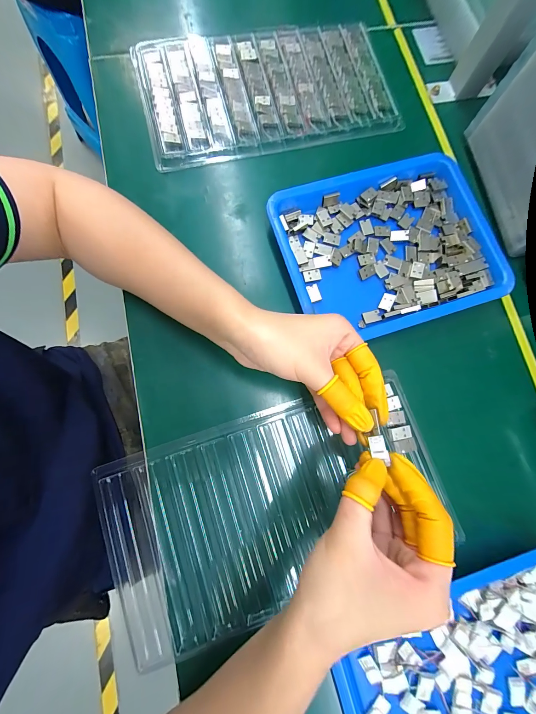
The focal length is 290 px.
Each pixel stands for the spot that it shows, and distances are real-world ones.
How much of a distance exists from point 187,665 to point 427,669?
7.62 inches

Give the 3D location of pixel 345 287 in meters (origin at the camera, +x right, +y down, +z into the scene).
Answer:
(0.081, -0.072, 0.297)

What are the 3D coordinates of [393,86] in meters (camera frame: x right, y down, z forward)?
(0.158, -0.341, 0.360)

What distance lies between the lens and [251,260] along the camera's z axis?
0.998 ft

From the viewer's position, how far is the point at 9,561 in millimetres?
202

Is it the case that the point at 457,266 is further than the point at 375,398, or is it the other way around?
the point at 457,266

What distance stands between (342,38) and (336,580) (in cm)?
56.3

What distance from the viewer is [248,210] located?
0.31 metres

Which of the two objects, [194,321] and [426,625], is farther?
[194,321]

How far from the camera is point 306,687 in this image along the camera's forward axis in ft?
0.52

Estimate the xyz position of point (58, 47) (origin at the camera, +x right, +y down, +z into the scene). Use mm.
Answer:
(-606, -894, 825)

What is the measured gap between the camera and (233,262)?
0.993 feet

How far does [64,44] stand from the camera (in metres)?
0.81

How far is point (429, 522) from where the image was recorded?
6.57 inches

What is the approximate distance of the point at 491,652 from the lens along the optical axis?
0.23m

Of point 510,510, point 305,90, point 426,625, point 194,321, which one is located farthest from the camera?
point 305,90

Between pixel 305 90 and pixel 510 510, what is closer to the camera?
pixel 510 510

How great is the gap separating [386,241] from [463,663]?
0.38m

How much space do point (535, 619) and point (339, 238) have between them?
14.94 inches

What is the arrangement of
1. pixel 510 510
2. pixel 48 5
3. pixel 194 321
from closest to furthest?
pixel 194 321 < pixel 510 510 < pixel 48 5

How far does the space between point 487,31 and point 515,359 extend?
346mm

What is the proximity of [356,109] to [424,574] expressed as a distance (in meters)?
0.45

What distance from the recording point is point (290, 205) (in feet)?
0.98
